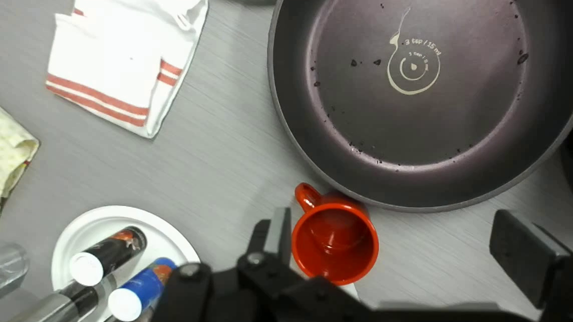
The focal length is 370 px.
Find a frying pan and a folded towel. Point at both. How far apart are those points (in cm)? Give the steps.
Frying pan: pixel (436, 115), depth: about 41.5 cm
Folded towel: pixel (115, 75), depth: about 42.6 cm
Offset in the image plane: about 37.1 cm
Depth offset = 42.6 - 41.5 = 1.1 cm
Straight-line distance = sqrt(offset in the image plane^2 + depth offset^2) = sqrt(37.1^2 + 1.1^2) = 37.1 cm
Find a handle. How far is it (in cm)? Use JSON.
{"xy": [303, 189], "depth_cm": 39.6}
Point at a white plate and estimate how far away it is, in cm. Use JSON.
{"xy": [163, 235], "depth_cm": 47.7}
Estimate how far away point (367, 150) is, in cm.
43.1
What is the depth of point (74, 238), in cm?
47.7
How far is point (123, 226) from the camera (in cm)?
47.8
